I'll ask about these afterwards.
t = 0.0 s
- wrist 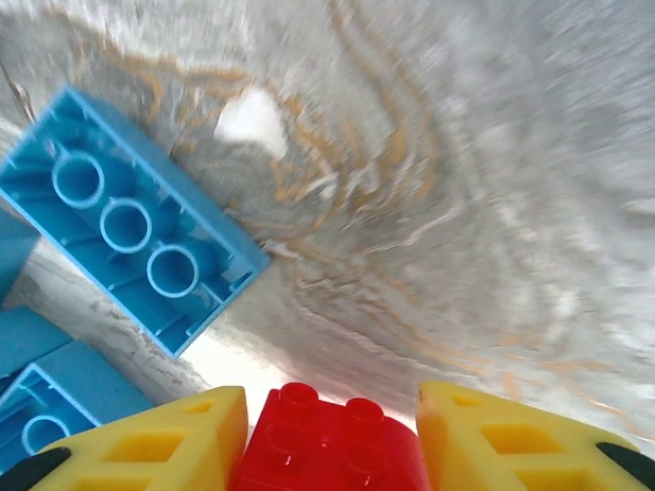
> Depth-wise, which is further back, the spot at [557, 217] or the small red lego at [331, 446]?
The spot at [557, 217].
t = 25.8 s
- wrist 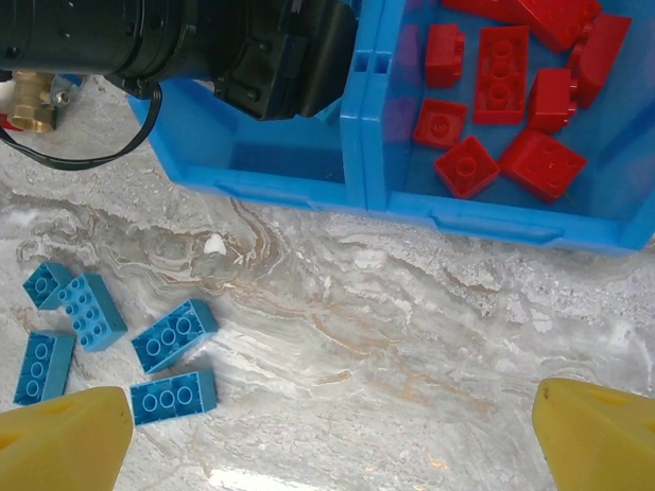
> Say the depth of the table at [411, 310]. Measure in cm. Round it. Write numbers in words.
Thirty centimetres.
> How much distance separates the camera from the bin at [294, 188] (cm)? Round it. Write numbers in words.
Twenty-seven centimetres.
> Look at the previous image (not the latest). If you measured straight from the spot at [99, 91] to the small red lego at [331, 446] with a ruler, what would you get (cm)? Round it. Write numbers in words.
Eleven centimetres.
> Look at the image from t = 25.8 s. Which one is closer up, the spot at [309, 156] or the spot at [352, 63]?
The spot at [352, 63].
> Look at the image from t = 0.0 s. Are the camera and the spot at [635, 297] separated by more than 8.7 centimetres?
Yes.
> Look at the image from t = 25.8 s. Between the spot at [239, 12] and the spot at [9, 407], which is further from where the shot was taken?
The spot at [9, 407].
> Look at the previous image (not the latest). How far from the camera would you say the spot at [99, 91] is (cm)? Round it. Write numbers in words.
Twelve centimetres.
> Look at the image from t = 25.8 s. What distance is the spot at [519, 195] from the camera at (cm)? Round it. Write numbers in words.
Twenty-nine centimetres.
